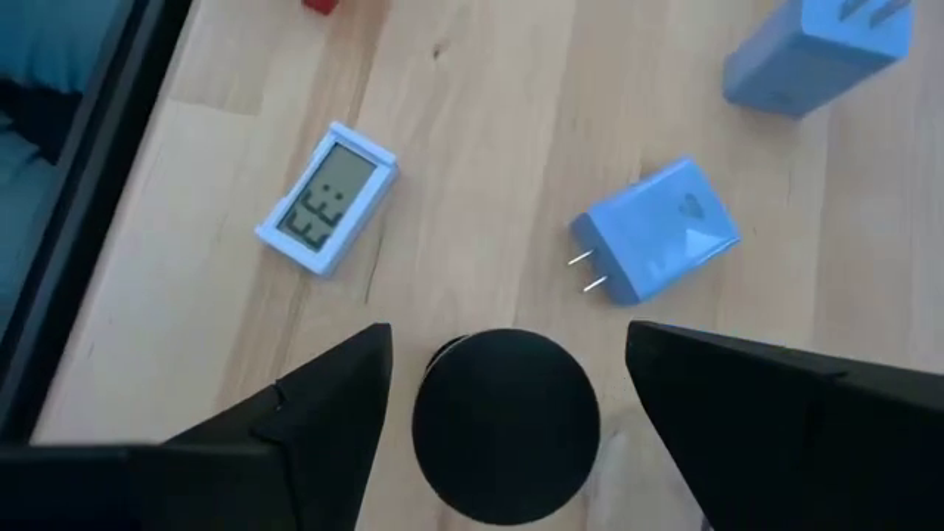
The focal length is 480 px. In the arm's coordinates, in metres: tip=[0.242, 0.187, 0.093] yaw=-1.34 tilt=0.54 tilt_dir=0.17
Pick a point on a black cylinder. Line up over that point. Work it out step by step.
Black cylinder: at (503, 428)
Spot straight below the gripper: (514, 344)
Gap right in the image ≈ -0.003 m
Gap up in the image ≈ -0.019 m
Image right, in the arm's axes = (cos(yaw), sin(yaw)) = (cos(-1.34), sin(-1.34)) = (0.229, -0.973)
Image up, in the arm's axes = (-sin(yaw), cos(yaw)) = (0.973, 0.229)
Move = gap right * image right + gap up * image up = -0.003 * (0.229, -0.973) + (-0.019) * (0.973, 0.229) = (-0.019, -0.001) m
Goal = tip + move = (0.242, 0.187) + (-0.019, -0.001) = (0.223, 0.186) m
Distance to move = sqrt((-0.019)^2 + (-0.001)^2) = 0.019 m
Already lined up (within 0.02 m)? 0.019 < 0.02, so yes
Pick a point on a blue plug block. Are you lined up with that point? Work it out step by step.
Blue plug block: at (652, 229)
Spot straight below the gripper: (514, 344)
Gap right in the image ≈ 0.069 m
Gap up in the image ≈ 0.049 m
Image right, in the arm's axes = (cos(yaw), sin(yaw)) = (cos(-1.34), sin(-1.34)) = (0.229, -0.973)
Image up, in the arm's axes = (-sin(yaw), cos(yaw)) = (0.973, 0.229)
Move = gap right * image right + gap up * image up = 0.069 * (0.229, -0.973) + 0.049 * (0.973, 0.229) = (0.063, -0.056) m
Goal = tip + move = (0.242, 0.187) + (0.063, -0.056) = (0.305, 0.131) m
Distance to move = sqrt(0.063^2 + (-0.056)^2) = 0.084 m
Lined up (within 0.02 m)? 0.084 >= 0.02, so no
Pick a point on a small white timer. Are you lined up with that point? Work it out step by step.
Small white timer: at (328, 198)
Spot straight below the gripper: (514, 344)
Gap right in the image ≈ -0.070 m
Gap up in the image ≈ 0.065 m
Image right, in the arm's axes = (cos(yaw), sin(yaw)) = (cos(-1.34), sin(-1.34)) = (0.229, -0.973)
Image up, in the arm's axes = (-sin(yaw), cos(yaw)) = (0.973, 0.229)
Move = gap right * image right + gap up * image up = -0.070 * (0.229, -0.973) + 0.065 * (0.973, 0.229) = (0.047, 0.083) m
Goal = tip + move = (0.242, 0.187) + (0.047, 0.083) = (0.289, 0.270) m
Distance to move = sqrt(0.047^2 + 0.083^2) = 0.095 m
Lined up (within 0.02 m)? 0.095 >= 0.02, so no
